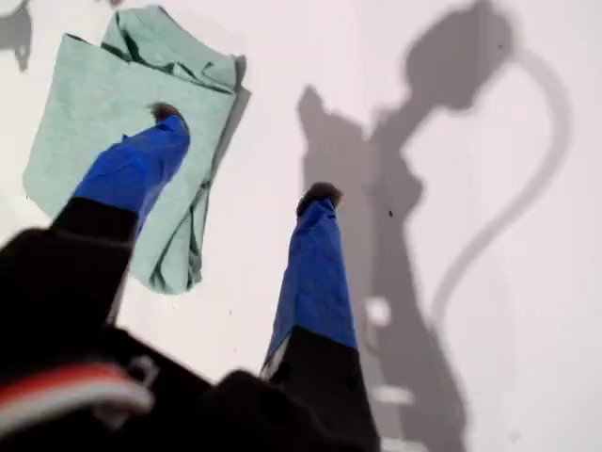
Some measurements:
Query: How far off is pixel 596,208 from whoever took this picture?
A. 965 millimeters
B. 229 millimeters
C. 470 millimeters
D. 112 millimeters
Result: B.
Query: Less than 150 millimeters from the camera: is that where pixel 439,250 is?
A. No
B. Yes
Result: A.
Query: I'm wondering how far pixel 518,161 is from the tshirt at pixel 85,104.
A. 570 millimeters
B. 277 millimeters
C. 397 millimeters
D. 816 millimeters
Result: B.
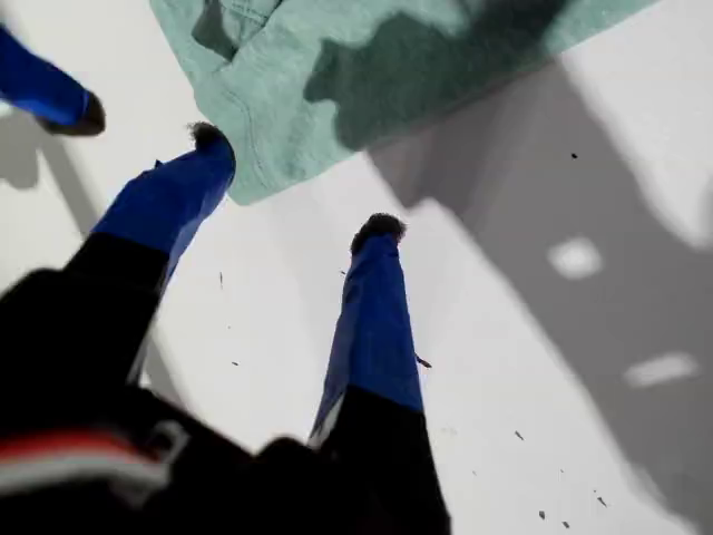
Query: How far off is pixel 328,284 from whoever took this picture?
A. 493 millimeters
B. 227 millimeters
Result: B.
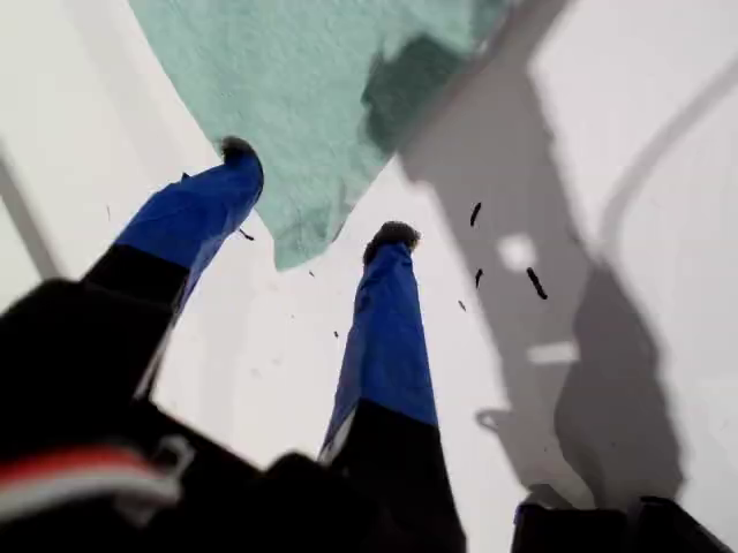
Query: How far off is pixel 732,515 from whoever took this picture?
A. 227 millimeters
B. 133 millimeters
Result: A.
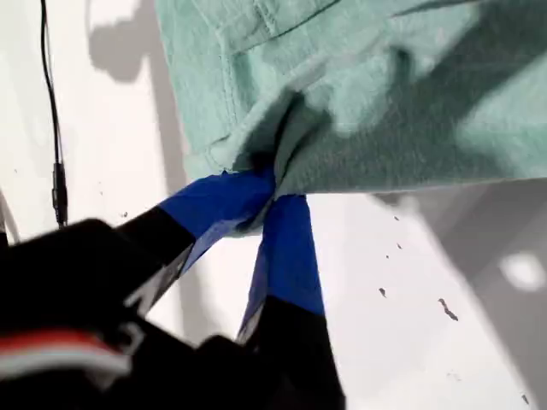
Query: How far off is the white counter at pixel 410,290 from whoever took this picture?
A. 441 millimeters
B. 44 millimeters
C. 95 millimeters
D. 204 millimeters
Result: D.
